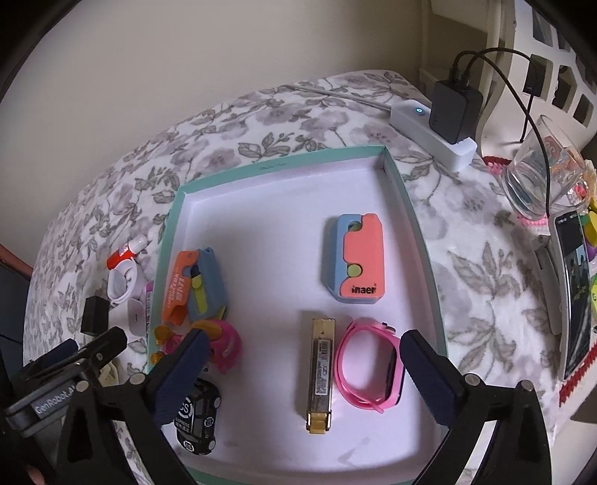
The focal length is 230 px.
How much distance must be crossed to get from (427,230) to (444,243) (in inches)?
0.77

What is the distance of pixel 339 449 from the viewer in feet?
0.416

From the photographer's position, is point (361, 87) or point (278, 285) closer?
point (278, 285)

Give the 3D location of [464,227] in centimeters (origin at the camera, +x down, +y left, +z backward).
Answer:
(-3.4, -15.4, -17.7)

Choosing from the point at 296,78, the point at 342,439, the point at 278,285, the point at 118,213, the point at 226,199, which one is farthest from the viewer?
the point at 296,78

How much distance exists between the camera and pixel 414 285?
16.4cm

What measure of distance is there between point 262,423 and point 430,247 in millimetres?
201

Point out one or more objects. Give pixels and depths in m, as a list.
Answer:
- power strip [433,134]: 0.196 m
- gold lighter [321,373]: 0.135 m

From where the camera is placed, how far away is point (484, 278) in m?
0.155

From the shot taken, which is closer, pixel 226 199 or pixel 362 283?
pixel 362 283

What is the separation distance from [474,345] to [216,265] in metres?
0.231

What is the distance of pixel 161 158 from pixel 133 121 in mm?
192

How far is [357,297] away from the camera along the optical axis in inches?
5.98

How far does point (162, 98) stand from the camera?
0.322 metres

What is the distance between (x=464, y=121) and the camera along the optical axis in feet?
0.497

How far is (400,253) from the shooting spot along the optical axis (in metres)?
0.179

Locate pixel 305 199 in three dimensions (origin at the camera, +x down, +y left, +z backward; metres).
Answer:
(-0.061, -0.003, -0.218)

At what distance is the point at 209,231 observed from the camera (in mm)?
226
